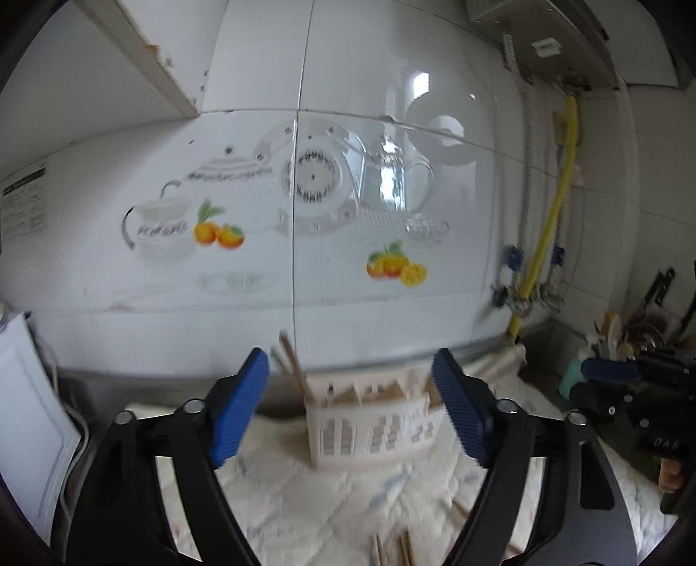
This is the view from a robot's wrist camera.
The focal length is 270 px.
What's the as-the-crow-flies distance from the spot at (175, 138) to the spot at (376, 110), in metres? around 0.259 metres
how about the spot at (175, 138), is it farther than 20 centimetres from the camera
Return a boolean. true
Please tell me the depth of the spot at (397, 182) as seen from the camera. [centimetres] around 34.3 centimetres
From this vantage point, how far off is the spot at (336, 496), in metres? around 0.272 metres
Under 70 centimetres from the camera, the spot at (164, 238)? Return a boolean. true
